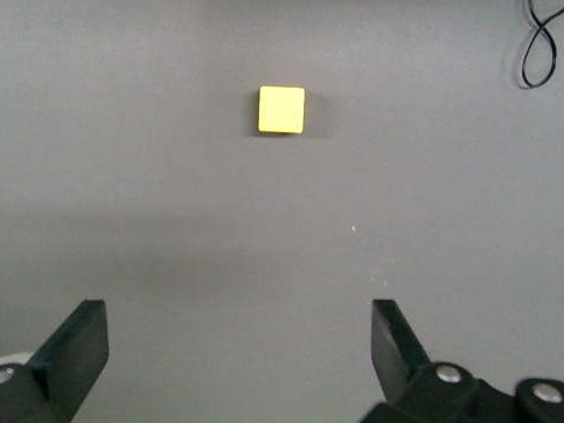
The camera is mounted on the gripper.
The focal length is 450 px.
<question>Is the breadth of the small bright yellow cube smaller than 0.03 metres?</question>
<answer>No.</answer>
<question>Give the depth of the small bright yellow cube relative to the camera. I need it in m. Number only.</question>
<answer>0.512</answer>
